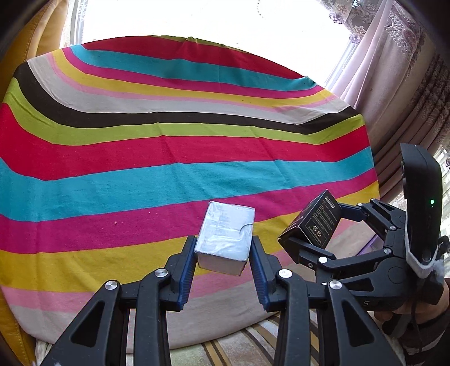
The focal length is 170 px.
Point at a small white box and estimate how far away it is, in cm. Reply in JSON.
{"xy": [222, 247], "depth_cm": 10.0}
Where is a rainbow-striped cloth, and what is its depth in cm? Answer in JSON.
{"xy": [121, 136], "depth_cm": 23.1}
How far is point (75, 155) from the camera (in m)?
0.184
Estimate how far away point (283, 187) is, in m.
0.267
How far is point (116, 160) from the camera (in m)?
0.206
